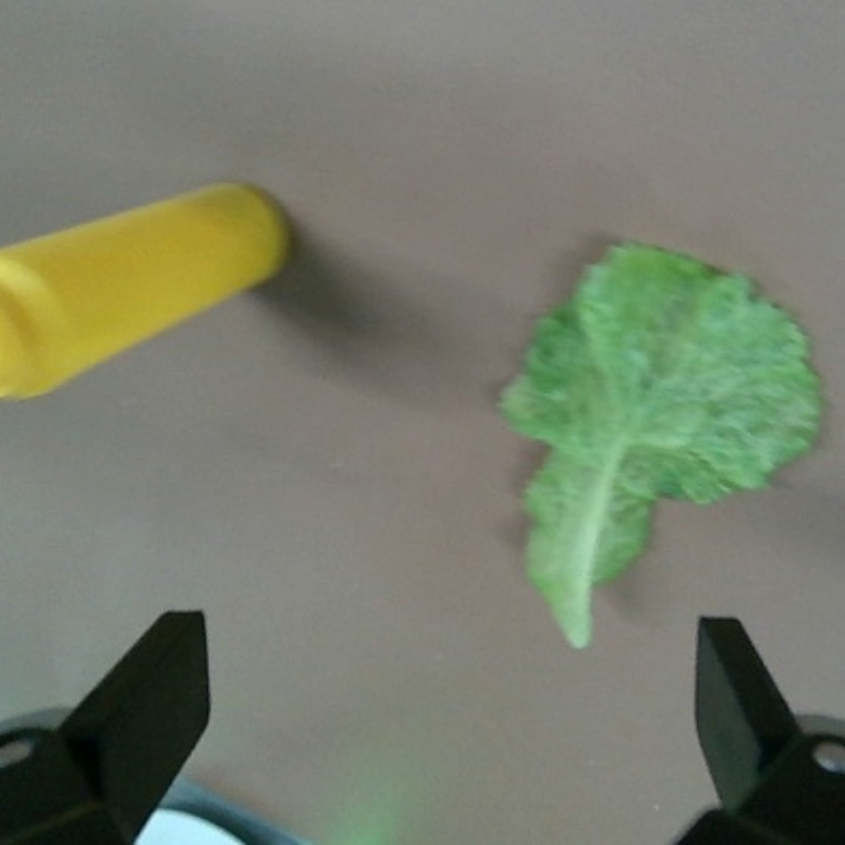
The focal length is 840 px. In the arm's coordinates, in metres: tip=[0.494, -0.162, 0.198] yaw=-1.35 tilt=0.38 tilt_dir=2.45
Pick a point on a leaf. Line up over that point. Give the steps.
Leaf: at (669, 383)
Going straight down, the gripper lands at: (615, 341)
Offset right in the image ≈ 0.021 m
Offset up in the image ≈ -0.017 m
Image right, in the arm's axes = (cos(yaw), sin(yaw)) = (cos(-1.35), sin(-1.35)) = (0.219, -0.976)
Image up, in the arm's axes = (-sin(yaw), cos(yaw)) = (0.976, 0.219)
Move = offset right × image right + offset up × image up = 0.021 × (0.219, -0.976) + (-0.017) × (0.976, 0.219) = (-0.012, -0.024) m
Target = tip + move = (0.494, -0.162) + (-0.012, -0.024) = (0.482, -0.186) m
Length of the move = √((-0.012)² + (-0.024)²) = 0.027 m
Lined up to begin with (within 0.02 m)? 0.027 ≥ 0.02, so no
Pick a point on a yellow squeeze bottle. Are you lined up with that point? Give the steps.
Yellow squeeze bottle: at (16, 319)
Going straight down, the gripper lands at: (615, 341)
Offset right in the image ≈ -0.160 m
Offset up in the image ≈ 0.033 m
Image right, in the arm's axes = (cos(yaw), sin(yaw)) = (cos(-1.35), sin(-1.35)) = (0.219, -0.976)
Image up, in the arm's axes = (-sin(yaw), cos(yaw)) = (0.976, 0.219)
Move = offset right × image right + offset up × image up = -0.160 × (0.219, -0.976) + 0.033 × (0.976, 0.219) = (-0.003, 0.163) m
Target = tip + move = (0.494, -0.162) + (-0.003, 0.163) = (0.491, 0.001) m
Length of the move = √((-0.003)² + 0.163²) = 0.163 m
Lined up (within 0.02 m)? 0.163 ≥ 0.02, so no
